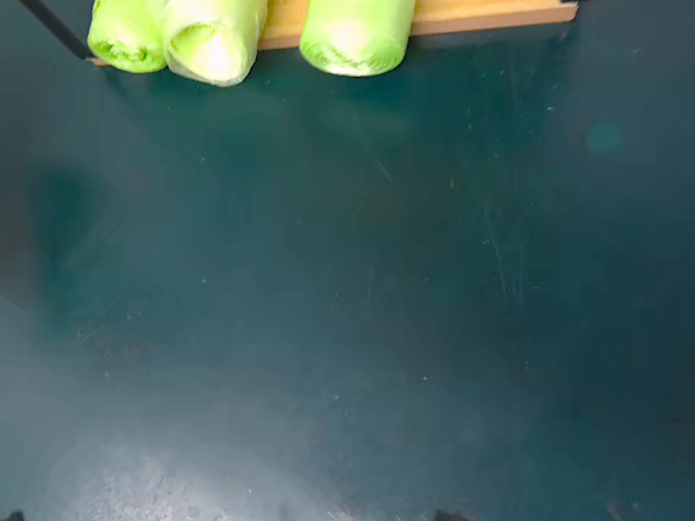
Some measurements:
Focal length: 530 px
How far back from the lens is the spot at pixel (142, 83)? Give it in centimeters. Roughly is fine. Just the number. 34
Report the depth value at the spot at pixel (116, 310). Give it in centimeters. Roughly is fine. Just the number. 30
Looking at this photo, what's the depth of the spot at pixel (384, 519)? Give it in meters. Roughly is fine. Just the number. 0.25
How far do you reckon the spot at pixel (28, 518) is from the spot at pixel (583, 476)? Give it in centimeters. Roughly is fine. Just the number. 28
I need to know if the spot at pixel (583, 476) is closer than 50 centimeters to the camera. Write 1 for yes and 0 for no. 1
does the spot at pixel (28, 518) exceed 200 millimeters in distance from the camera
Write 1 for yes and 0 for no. 1
